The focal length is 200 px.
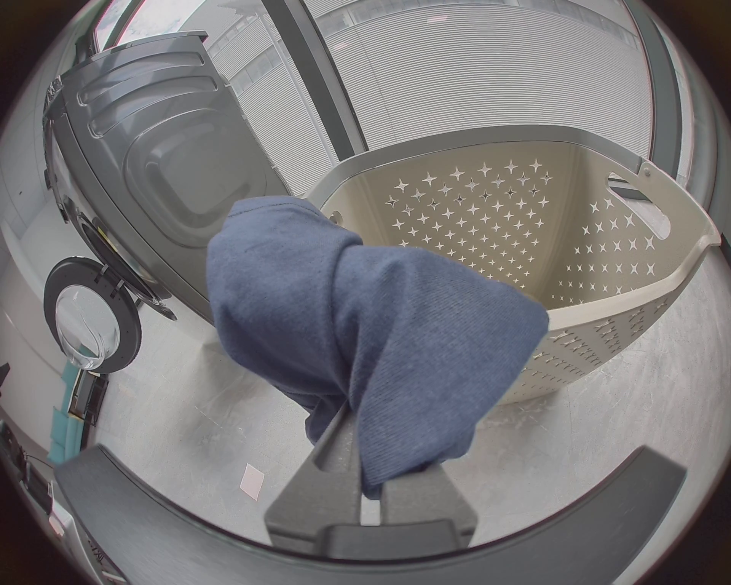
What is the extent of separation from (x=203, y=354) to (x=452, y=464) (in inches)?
36.29

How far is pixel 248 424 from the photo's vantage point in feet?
1.347

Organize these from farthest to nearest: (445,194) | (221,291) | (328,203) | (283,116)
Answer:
(283,116), (445,194), (328,203), (221,291)

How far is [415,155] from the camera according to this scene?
0.741 feet

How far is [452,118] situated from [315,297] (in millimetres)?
863

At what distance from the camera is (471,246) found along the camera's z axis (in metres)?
0.317

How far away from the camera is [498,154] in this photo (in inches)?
7.89

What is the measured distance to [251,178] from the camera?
37.4cm

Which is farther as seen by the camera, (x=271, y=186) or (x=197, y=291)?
(x=271, y=186)

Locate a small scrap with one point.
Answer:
(252, 481)

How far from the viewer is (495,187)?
0.766ft

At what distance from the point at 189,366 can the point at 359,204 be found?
3.179ft

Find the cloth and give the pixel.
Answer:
(366, 335)

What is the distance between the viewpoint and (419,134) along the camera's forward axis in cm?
61.6

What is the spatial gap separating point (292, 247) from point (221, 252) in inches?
1.52

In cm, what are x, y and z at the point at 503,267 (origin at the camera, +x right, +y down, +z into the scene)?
(26.9, -4.8, 33.7)

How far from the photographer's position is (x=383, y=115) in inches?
23.02

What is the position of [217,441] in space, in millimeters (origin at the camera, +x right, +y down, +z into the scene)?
(-426, 431, 394)

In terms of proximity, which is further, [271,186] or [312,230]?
[271,186]
